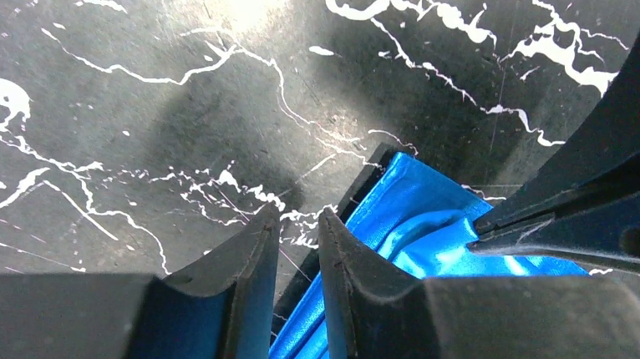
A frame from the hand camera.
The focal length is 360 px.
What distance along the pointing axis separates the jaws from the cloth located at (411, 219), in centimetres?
1.1
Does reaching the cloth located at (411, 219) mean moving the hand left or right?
right
